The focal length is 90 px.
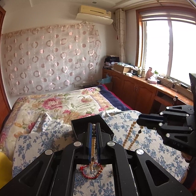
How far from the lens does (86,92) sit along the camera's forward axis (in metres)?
1.410

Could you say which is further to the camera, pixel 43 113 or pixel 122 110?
pixel 122 110

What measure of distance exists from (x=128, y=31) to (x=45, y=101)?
2296 millimetres

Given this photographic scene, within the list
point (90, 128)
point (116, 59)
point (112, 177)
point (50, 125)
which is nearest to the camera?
point (90, 128)

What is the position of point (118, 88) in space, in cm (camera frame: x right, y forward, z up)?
(44.3, 193.0, 21.1)

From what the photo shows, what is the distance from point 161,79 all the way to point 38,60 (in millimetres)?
2427

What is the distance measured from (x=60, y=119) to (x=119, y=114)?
0.570 meters

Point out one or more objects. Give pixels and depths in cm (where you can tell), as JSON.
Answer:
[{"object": "thin pearl strand", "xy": [93, 144]}, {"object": "wooden cabinet", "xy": [139, 89], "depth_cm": 146.6}, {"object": "red cord bracelet", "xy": [91, 173]}, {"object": "necklace", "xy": [131, 135]}]

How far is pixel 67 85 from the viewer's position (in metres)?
2.087

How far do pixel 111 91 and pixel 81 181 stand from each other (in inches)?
78.25

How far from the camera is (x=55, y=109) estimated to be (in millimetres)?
980

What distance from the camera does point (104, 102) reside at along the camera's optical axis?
3.963 feet

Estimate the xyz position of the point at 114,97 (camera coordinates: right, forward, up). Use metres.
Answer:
(0.244, 1.321, 0.013)

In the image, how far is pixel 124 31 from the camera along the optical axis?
1.766 m

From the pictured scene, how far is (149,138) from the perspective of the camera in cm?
34.6

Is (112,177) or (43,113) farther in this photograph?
(43,113)

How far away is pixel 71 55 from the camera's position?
183.3 centimetres

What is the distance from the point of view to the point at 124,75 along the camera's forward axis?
5.677 ft
